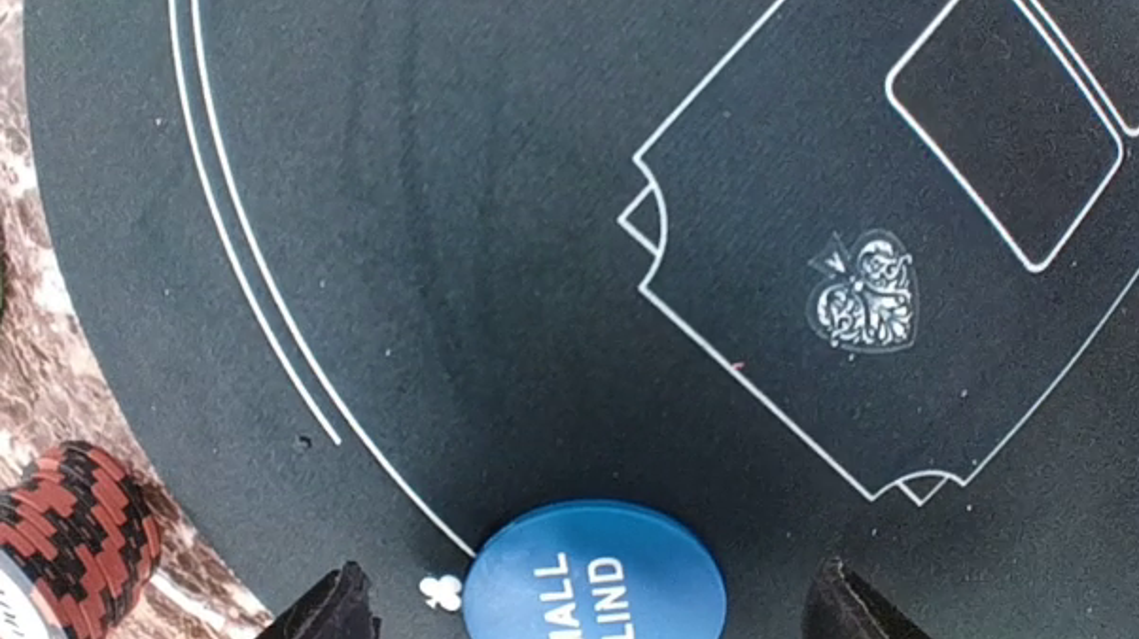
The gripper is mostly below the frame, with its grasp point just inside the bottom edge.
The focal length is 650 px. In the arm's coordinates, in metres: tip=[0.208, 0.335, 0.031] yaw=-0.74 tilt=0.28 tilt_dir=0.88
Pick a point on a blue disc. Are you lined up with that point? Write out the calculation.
Blue disc: pixel (595, 600)
Where the gripper would land: (592, 566)
Error right in the image ≈ 0.000 m
Error up in the image ≈ -0.008 m
Image right, in the arm's axes = (cos(yaw), sin(yaw)) = (cos(-0.74), sin(-0.74)) = (0.738, -0.674)
Image up, in the arm's axes = (-sin(yaw), cos(yaw)) = (0.674, 0.738)
Move = error right · image right + error up · image up = 0.000 · (0.738, -0.674) + (-0.008) · (0.674, 0.738) = (-0.005, -0.006) m
Target = tip + move = (0.208, 0.335) + (-0.005, -0.006) = (0.203, 0.329) m
Distance to move = √((-0.005)² + (-0.006)²) = 0.008 m
Lined up (within 0.02 m)? 0.008 < 0.02, so yes
